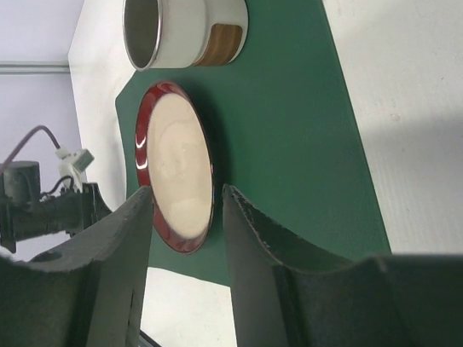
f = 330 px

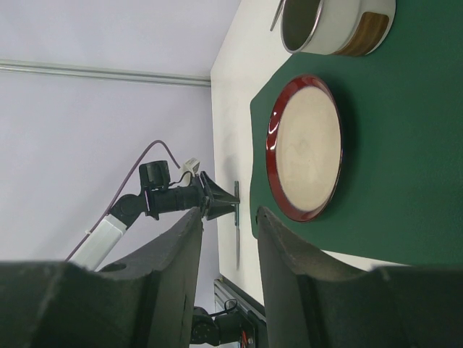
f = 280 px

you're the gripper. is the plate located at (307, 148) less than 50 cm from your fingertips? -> yes
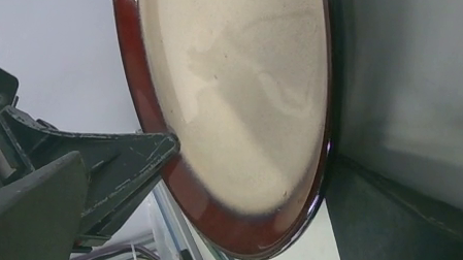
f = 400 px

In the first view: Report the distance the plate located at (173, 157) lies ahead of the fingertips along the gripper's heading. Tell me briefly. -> 16.8 cm ahead.
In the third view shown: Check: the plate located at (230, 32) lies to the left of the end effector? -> no
